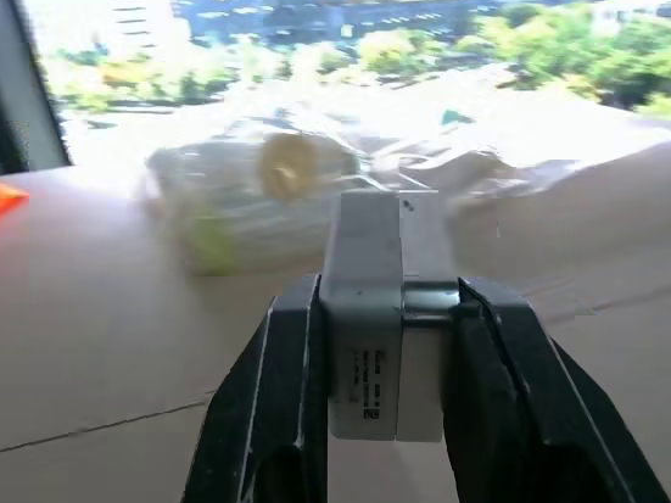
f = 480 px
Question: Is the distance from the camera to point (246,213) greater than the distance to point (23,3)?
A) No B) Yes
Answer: A

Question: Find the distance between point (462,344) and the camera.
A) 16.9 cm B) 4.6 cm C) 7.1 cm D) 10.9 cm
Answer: C

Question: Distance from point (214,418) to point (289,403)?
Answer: 1.0 cm

